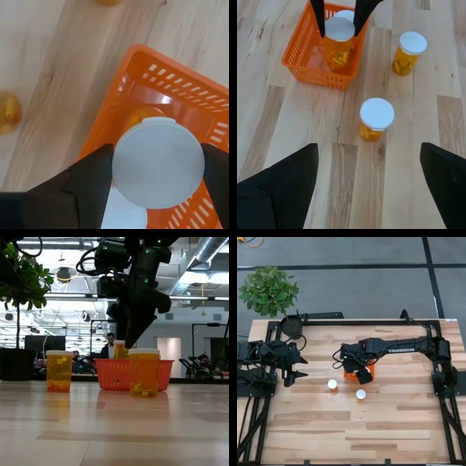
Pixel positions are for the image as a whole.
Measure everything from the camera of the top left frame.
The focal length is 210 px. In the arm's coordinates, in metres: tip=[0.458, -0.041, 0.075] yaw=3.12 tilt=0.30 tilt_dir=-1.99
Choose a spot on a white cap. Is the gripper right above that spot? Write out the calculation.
White cap: pixel (157, 163)
Going straight down, the gripper lands at: (156, 150)
Error right in the image ~ -0.002 m
Error up in the image ~ -0.003 m
Image right, in the arm's axes = (cos(yaw), sin(yaw)) = (cos(3.12), sin(3.12)) = (-1.000, 0.022)
Image up, in the arm's axes = (-sin(yaw), cos(yaw)) = (-0.022, -1.000)
Move = error right * image right + error up * image up = -0.002 * (-1.000, 0.022) + (-0.003) * (-0.022, -1.000) = (0.002, 0.003) m
Target = tip + move = (0.458, -0.041) + (0.002, 0.003) = (0.460, -0.038) m
Distance to move = sqrt(0.002**2 + 0.003**2) = 0.004 m
Lined up (within 0.02 m)? 0.004 < 0.02, so yes
